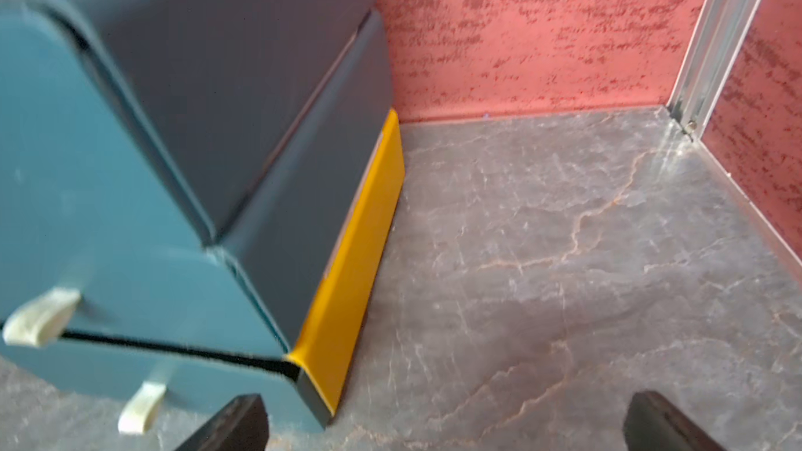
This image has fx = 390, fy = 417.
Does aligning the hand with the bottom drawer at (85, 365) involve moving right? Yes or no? No.
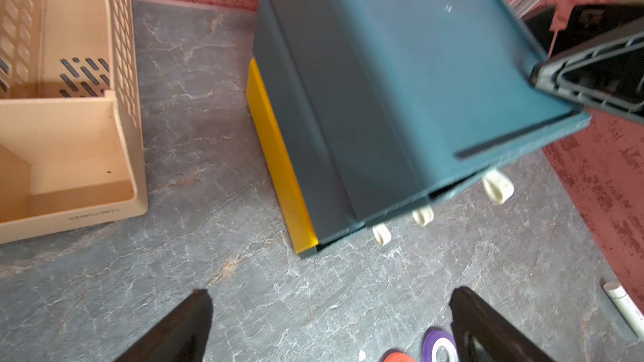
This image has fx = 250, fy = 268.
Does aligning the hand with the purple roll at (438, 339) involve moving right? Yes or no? Yes.
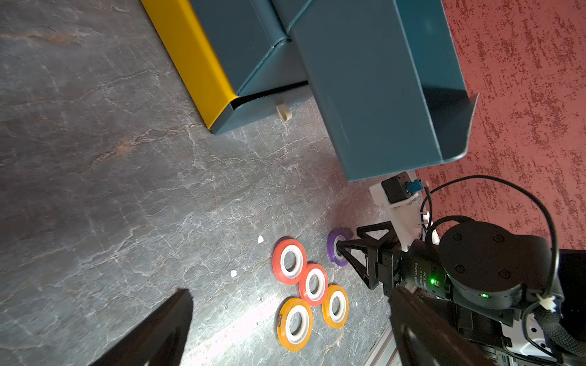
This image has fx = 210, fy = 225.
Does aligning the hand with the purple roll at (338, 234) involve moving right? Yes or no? Yes.
